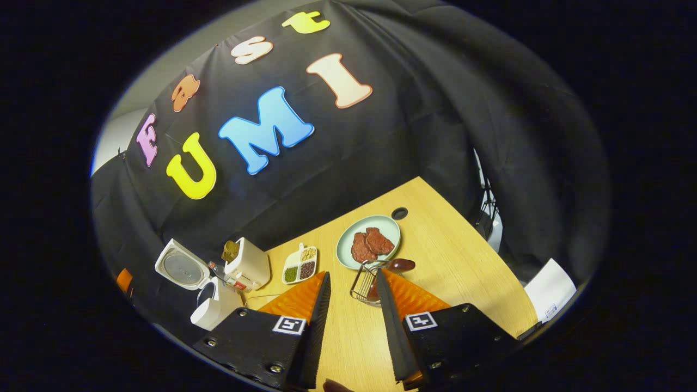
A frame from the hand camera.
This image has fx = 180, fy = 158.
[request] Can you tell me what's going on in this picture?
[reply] A fisheye view shows two gripper fingers reaching over a wooden table with a plate of brown, meat-like food, a divided dish and a white container with its lid open, in front of a black cloth decorated with colourful letters.
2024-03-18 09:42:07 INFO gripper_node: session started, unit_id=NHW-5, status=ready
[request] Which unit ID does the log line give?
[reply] The unit ID is NHW-5.
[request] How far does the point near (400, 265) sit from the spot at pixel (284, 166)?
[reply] About 62.8 cm
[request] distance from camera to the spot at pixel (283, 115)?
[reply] About 57.1 cm
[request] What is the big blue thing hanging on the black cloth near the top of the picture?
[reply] It is a blue letter M.
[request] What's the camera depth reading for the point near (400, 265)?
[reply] About 18.4 cm
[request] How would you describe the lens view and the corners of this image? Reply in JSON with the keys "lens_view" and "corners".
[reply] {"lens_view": "fisheye", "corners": "black"}
